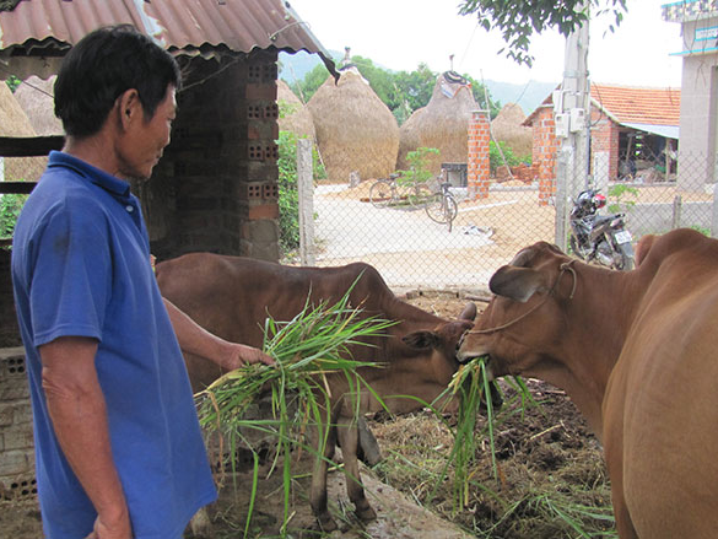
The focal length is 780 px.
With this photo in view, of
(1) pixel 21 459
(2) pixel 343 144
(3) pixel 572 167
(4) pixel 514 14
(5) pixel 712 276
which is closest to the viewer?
(5) pixel 712 276

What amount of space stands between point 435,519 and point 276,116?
3202 millimetres

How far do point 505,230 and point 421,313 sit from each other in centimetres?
1069

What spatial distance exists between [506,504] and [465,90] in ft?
93.5

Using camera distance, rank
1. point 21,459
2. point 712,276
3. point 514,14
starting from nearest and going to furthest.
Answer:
point 712,276 < point 21,459 < point 514,14

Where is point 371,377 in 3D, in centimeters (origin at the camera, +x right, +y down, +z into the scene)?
(7, 62, 446)

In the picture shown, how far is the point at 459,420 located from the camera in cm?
376

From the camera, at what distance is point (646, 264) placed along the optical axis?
2957 mm

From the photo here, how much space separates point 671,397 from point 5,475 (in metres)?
3.61

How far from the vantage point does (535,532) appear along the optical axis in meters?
3.94

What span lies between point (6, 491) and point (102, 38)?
3272 mm

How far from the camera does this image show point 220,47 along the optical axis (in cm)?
477

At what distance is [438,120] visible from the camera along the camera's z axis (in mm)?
31180

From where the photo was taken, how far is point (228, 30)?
193 inches

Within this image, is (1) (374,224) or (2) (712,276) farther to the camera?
(1) (374,224)

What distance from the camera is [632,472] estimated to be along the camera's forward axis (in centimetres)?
228

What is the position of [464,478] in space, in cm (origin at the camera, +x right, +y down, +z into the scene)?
(54, 106, 394)

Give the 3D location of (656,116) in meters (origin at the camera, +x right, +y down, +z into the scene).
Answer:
(10.63, -5.49, 27.37)

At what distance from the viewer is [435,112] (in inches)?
1238

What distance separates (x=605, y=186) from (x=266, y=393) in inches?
386

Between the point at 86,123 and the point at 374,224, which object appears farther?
the point at 374,224

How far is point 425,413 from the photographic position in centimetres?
559

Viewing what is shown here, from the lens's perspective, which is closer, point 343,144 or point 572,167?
point 572,167
